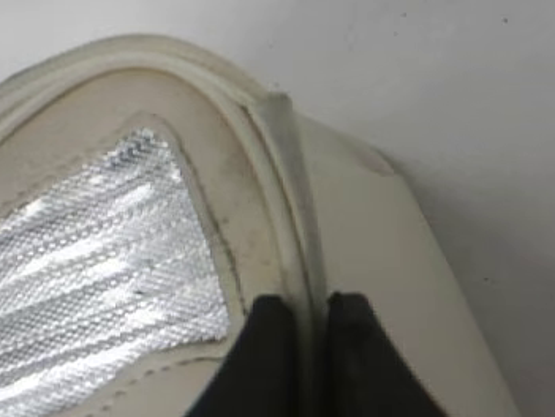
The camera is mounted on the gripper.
<question>Which has the larger distance to the camera, the point at column 296, row 338 or the point at column 528, row 109?</question>
<answer>The point at column 528, row 109</answer>
<question>Compute the depth of the point at column 538, row 221 in camera coordinates.</question>
<answer>About 211 mm</answer>
<question>Say whether the point at column 298, row 63 is located less than 340 mm from the camera that shot this. Reply YES or NO.</question>
<answer>YES</answer>
<question>what is distance of the point at column 310, row 43 to the camera</question>
<answer>About 241 mm</answer>
